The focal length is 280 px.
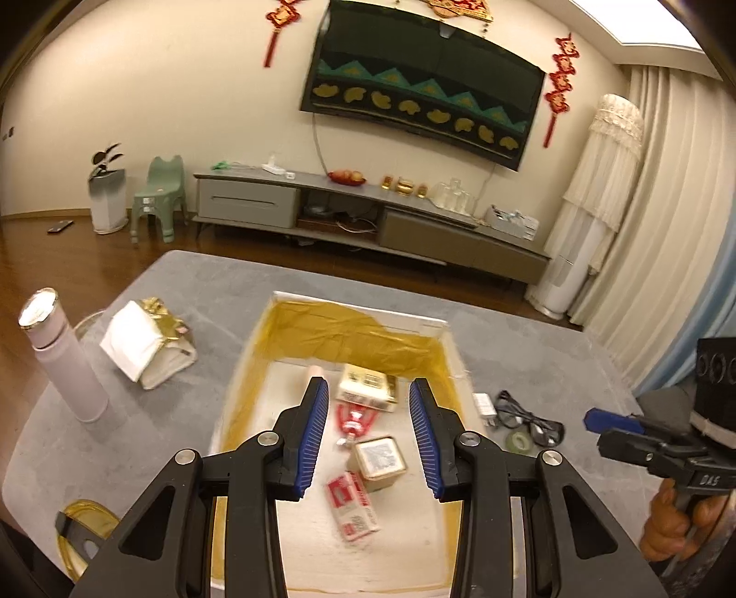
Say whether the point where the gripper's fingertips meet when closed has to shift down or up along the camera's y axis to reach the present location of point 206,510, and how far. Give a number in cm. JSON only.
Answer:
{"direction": "down", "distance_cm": 2.2}

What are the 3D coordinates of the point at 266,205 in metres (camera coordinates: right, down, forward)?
(-0.558, -0.584, 1.405)

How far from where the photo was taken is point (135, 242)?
4.470 feet

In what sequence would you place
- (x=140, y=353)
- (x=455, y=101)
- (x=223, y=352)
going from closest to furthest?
(x=140, y=353) < (x=223, y=352) < (x=455, y=101)

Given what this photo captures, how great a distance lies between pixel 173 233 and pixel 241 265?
53.06 inches

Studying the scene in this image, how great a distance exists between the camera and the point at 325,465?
11.20 inches

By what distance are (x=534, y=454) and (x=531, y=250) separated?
5.257ft

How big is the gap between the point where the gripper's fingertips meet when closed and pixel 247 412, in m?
0.201

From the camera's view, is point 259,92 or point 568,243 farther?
point 568,243

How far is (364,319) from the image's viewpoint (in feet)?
1.143

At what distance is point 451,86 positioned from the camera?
120.5 centimetres

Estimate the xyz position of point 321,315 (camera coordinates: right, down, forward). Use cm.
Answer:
(-5.7, 0.5, 34.2)

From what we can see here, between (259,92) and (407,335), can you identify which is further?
(259,92)

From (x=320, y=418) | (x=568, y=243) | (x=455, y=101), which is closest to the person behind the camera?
(x=320, y=418)

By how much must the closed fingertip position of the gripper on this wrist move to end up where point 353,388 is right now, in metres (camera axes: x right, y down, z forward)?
(-0.017, 0.060, 0.209)

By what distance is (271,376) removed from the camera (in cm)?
36.3

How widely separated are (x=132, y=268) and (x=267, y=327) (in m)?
1.534

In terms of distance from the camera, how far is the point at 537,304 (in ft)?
5.976

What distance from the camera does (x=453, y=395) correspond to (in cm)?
29.8

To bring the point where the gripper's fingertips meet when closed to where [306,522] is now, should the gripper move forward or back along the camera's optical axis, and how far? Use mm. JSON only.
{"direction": "forward", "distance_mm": 93}

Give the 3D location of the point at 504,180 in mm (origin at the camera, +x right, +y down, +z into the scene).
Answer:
(953, -916, 1656)

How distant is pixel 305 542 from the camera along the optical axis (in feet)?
0.675

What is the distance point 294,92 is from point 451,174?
114.1 centimetres

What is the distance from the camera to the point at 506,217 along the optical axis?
1742 millimetres

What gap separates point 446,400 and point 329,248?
5.247ft

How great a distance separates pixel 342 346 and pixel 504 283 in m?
1.949

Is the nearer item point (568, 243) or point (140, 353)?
point (140, 353)
